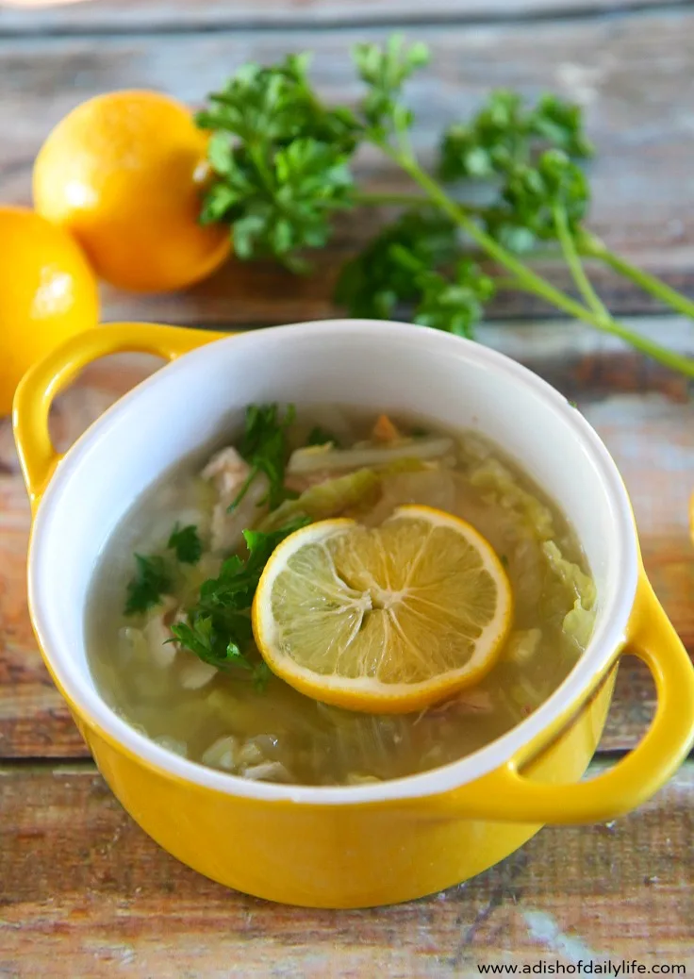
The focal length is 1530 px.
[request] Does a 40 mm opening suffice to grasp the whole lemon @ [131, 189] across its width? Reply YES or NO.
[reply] NO
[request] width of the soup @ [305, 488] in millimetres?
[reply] about 114 mm
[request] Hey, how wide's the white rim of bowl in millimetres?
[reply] about 115 mm
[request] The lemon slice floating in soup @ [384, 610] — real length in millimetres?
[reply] about 57 mm
